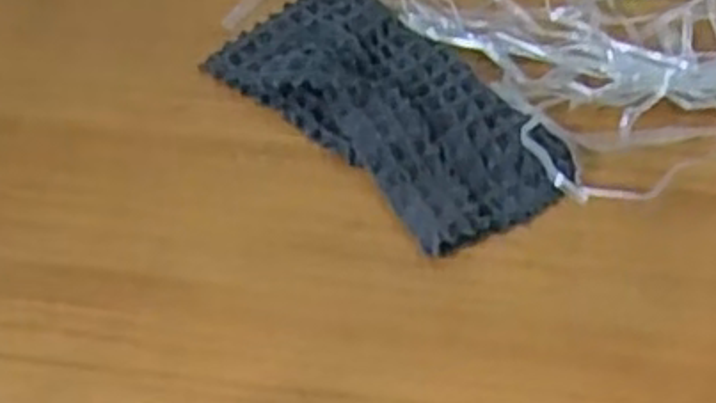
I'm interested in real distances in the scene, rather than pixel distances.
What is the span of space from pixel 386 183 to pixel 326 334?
0.09m

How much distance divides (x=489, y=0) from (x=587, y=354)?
22.3 centimetres

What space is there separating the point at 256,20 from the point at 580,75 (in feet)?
0.58

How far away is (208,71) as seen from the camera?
1.883ft

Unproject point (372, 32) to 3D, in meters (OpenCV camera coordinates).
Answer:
(0.008, -0.090, 0.582)

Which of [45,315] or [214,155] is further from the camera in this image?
[214,155]

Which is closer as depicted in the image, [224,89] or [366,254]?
[366,254]

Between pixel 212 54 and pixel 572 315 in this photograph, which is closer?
pixel 572 315

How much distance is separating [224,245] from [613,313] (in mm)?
181

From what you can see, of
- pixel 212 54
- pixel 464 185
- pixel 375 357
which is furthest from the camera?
pixel 212 54

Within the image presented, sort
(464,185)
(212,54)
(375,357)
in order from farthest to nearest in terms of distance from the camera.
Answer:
(212,54), (464,185), (375,357)

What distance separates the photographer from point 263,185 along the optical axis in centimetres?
52.8

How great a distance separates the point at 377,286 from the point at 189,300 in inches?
3.34

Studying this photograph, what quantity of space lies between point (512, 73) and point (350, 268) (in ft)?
0.47

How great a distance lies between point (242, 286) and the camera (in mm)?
494

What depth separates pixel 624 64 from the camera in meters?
0.55

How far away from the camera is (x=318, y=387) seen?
1.504 feet

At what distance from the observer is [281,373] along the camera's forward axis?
1.522 feet

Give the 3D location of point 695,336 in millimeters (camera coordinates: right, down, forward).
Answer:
(148, 59, 468)

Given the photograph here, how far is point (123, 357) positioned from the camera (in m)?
0.47

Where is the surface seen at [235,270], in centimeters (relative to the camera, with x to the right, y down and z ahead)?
(-5.6, 3.2, 49.9)

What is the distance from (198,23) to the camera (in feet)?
1.96

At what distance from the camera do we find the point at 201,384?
45.9cm
